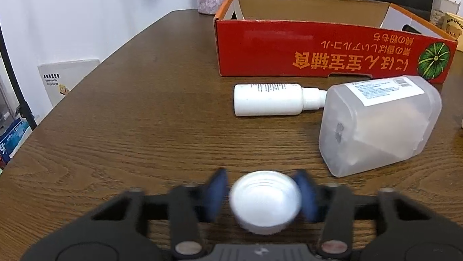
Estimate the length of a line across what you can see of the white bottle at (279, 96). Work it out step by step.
Real span ≈ 2.8 cm
Endpoints: (279, 83), (280, 115)
Span in pixels = sqrt((280 - 279)^2 + (115 - 83)^2) = 32 px
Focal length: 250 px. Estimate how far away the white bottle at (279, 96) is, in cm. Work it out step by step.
Depth = focal length * real span / span in pixels = 250 * 2.8 / 32 = 21.9 cm
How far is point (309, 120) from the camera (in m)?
0.227
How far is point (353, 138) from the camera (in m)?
0.144
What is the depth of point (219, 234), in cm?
13.5
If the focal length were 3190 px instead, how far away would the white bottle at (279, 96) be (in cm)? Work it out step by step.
Depth = focal length * real span / span in pixels = 3190 * 2.8 / 32 = 279.1 cm
